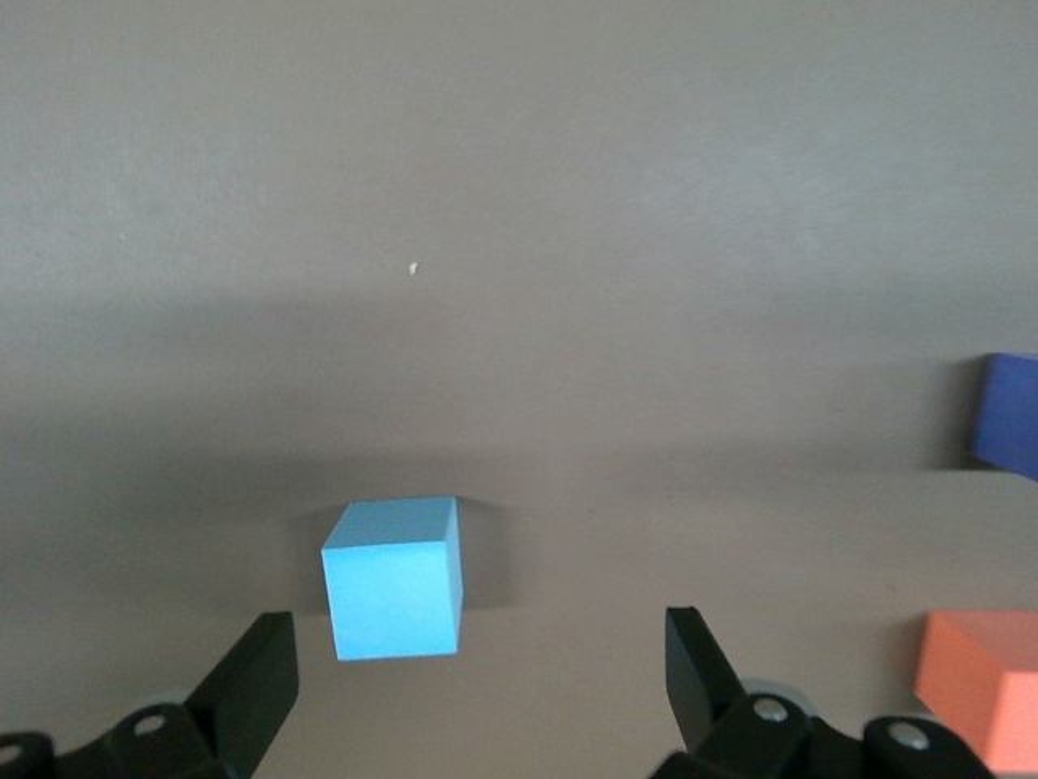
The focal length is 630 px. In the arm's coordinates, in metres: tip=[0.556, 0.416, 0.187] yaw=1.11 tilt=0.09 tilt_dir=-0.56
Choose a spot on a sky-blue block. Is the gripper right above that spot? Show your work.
Sky-blue block: at (391, 555)
Where the gripper would land: (502, 431)
Offset right in the picture ~ -0.052 m
Offset up in the picture ~ -0.045 m
Picture right, in the arm's axes = (cos(yaw), sin(yaw)) = (cos(1.11), sin(1.11)) = (0.445, 0.896)
Picture up, in the arm's axes = (-sin(yaw), cos(yaw)) = (-0.896, 0.445)
Move = offset right * picture right + offset up * picture up = -0.052 * (0.445, 0.896) + (-0.045) * (-0.896, 0.445) = (0.017, -0.067) m
New position = tip + move = (0.556, 0.416) + (0.017, -0.067) = (0.573, 0.349) m
Length of the move = sqrt(0.017**2 + (-0.067)**2) = 0.069 m
Lined up (within 0.02 m)? 0.069 >= 0.02, so no
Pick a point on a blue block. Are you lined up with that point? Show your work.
Blue block: at (1007, 422)
Where the gripper would land: (502, 431)
Offset right in the picture ~ 0.266 m
Offset up in the picture ~ 0.008 m
Picture right, in the arm's axes = (cos(yaw), sin(yaw)) = (cos(1.11), sin(1.11)) = (0.445, 0.896)
Picture up, in the arm's axes = (-sin(yaw), cos(yaw)) = (-0.896, 0.445)
Move = offset right * picture right + offset up * picture up = 0.266 * (0.445, 0.896) + 0.008 * (-0.896, 0.445) = (0.111, 0.242) m
New position = tip + move = (0.556, 0.416) + (0.111, 0.242) = (0.667, 0.658) m
Length of the move = sqrt(0.111**2 + 0.242**2) = 0.266 m
Lined up (within 0.02 m)? 0.266 >= 0.02, so no
